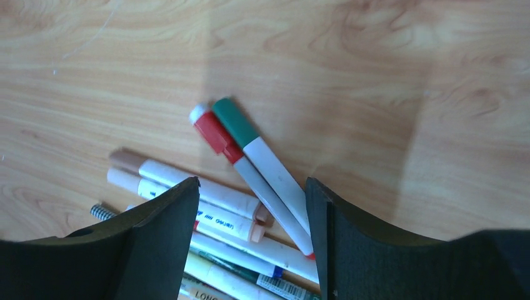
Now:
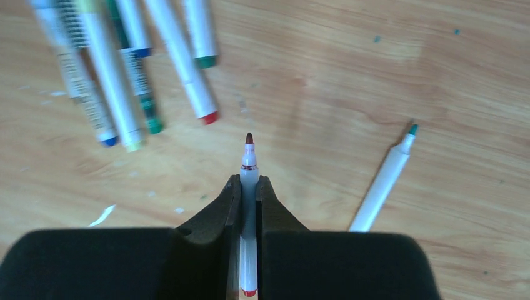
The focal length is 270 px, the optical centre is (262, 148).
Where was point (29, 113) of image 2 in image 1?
out of view
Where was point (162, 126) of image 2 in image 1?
out of view
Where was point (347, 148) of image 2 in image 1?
out of view
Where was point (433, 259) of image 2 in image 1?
on the gripper
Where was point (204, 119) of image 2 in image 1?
out of view
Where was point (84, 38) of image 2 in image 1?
out of view
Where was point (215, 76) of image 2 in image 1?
out of view
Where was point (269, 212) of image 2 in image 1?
on the gripper
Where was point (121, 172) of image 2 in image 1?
out of view
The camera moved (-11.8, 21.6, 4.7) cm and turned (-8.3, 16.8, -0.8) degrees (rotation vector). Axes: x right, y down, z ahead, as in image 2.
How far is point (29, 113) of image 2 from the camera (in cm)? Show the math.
Same point in image 1: out of view, so can't triangulate
Depth ≈ 20.4 cm
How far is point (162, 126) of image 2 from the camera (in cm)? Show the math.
Same point in image 1: out of view, so can't triangulate
Depth ≈ 19.7 cm
